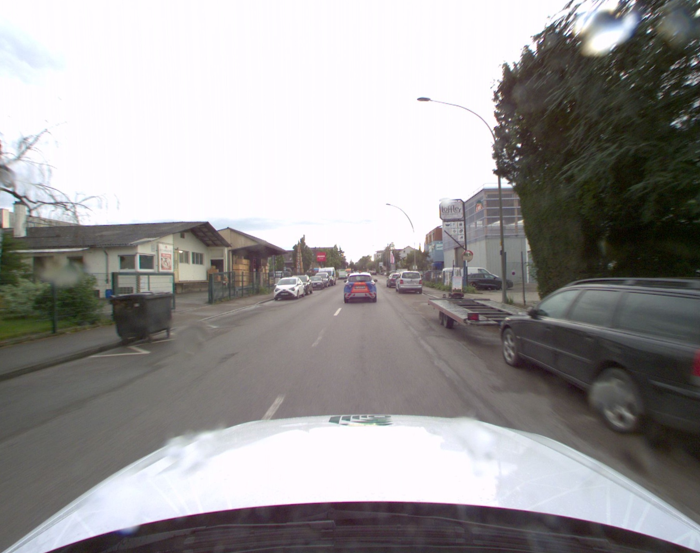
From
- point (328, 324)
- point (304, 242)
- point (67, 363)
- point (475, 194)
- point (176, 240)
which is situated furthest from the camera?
point (304, 242)

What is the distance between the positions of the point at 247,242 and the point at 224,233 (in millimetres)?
3119

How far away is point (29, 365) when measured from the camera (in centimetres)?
718

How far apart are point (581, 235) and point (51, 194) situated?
15.4 m

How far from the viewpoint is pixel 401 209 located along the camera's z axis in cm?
4714

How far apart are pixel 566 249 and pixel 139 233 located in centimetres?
3046

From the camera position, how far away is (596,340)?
3.90 metres

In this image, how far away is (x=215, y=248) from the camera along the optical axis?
42985mm

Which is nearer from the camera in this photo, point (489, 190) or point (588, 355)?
point (588, 355)

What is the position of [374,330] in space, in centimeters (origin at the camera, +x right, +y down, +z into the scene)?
(65, 139, 997)

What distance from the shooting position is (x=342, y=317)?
522 inches

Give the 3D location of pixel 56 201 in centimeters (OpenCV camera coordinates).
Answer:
(-909, -228, 1186)

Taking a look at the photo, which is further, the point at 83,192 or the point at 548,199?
the point at 83,192

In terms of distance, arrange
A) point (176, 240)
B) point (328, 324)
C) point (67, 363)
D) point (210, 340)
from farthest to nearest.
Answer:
1. point (176, 240)
2. point (328, 324)
3. point (210, 340)
4. point (67, 363)

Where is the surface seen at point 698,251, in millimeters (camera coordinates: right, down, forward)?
(10454, -755, 11218)

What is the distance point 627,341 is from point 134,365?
7622mm

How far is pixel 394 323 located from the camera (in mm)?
11249

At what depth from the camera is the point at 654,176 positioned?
6.39 meters

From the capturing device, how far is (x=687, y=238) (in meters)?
10.1

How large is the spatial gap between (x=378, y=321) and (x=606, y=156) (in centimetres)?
718

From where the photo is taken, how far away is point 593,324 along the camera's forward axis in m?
3.97

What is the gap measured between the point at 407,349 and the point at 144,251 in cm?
2536

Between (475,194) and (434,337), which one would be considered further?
(475,194)
